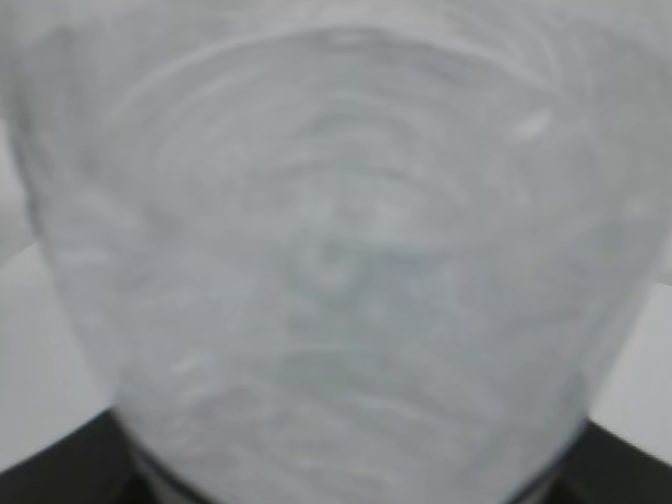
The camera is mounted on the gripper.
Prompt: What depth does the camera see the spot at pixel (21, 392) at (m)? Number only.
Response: 0.33

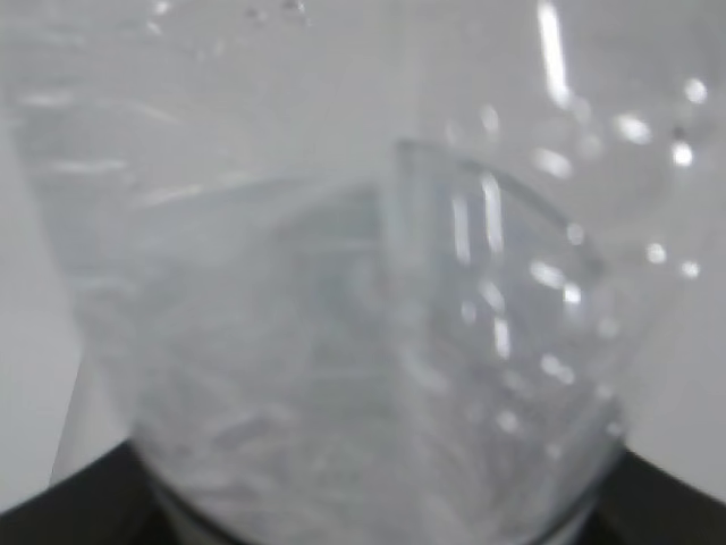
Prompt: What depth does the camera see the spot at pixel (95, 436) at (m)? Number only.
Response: 0.46

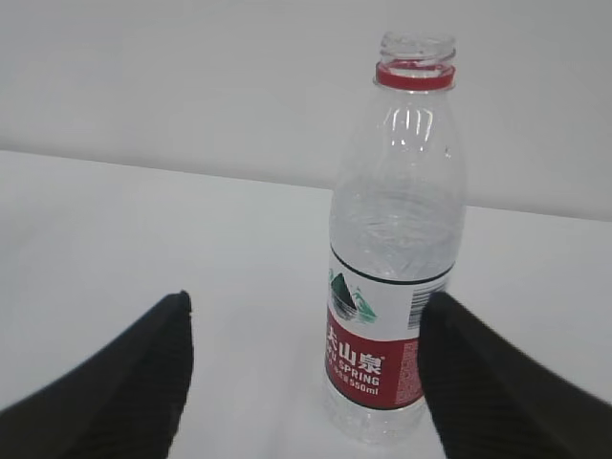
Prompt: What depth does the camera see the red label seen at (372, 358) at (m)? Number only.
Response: 0.24

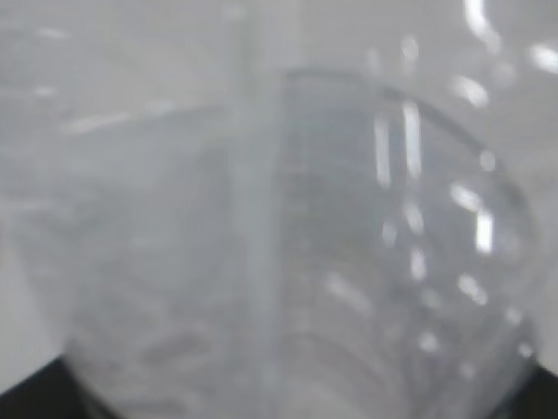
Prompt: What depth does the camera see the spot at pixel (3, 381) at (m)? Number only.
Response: 0.45

